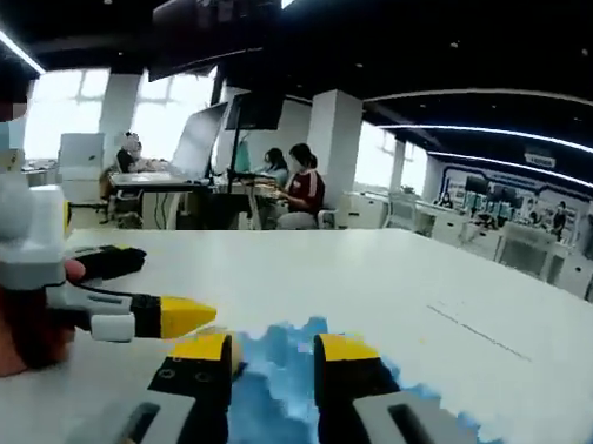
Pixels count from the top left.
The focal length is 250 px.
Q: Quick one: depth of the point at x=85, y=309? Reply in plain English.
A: About 0.1m.
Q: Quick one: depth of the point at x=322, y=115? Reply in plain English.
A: About 4.3m.
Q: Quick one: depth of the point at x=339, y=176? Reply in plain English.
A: About 4.5m.
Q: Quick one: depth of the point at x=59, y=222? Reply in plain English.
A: About 0.1m.
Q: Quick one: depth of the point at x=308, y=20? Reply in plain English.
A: About 2.1m.
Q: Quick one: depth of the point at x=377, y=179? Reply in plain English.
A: About 5.8m.
